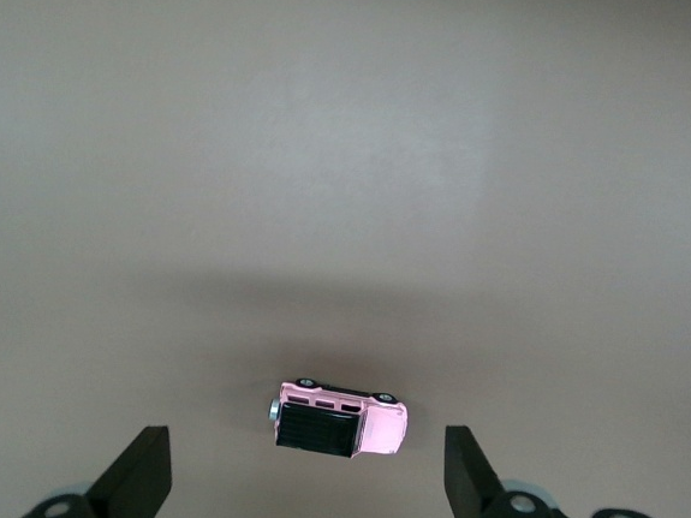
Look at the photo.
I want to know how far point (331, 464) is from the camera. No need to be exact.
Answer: 475 mm
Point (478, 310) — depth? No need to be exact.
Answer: 456 mm
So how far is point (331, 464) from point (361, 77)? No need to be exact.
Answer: 381 mm
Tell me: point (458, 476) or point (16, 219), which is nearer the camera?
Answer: point (458, 476)
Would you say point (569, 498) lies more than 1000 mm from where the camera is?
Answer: no
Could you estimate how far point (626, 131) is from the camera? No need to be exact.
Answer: 436 mm
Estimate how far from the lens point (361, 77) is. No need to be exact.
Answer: 429 mm
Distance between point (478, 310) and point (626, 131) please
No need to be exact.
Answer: 216 mm
